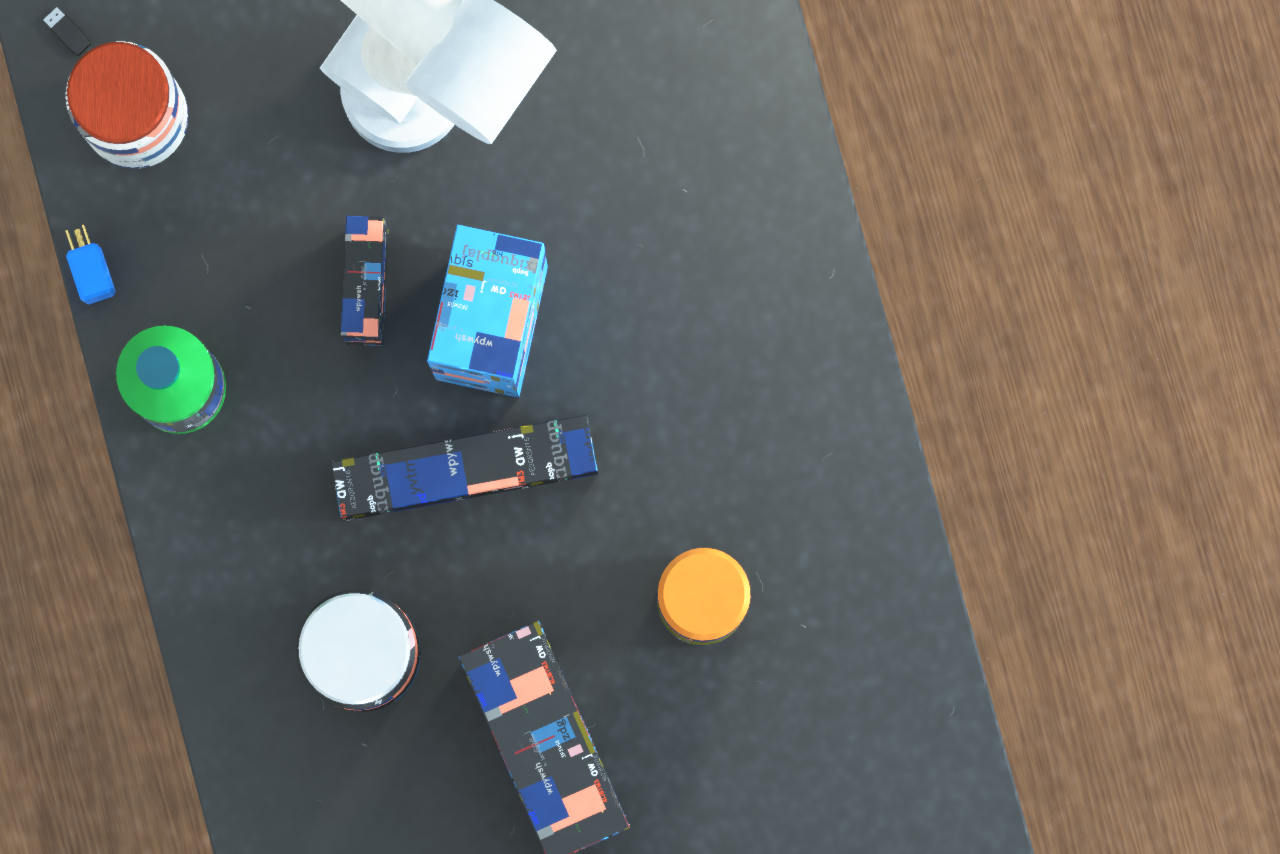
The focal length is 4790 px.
[INFO] viewer distance to the can at (x=703, y=596): 3.4 metres
[INFO] closer to viewer the jar at (x=358, y=650) vs the spot at pixel (x=1050, y=55): The jar at (x=358, y=650)
[INFO] estimated depth of the plug at (x=67, y=32): 3.6 metres
[INFO] estimated depth of the charger at (x=89, y=269): 3.5 metres
[INFO] d(the charger at (x=89, y=269), the jar at (x=358, y=650)): 0.4 metres
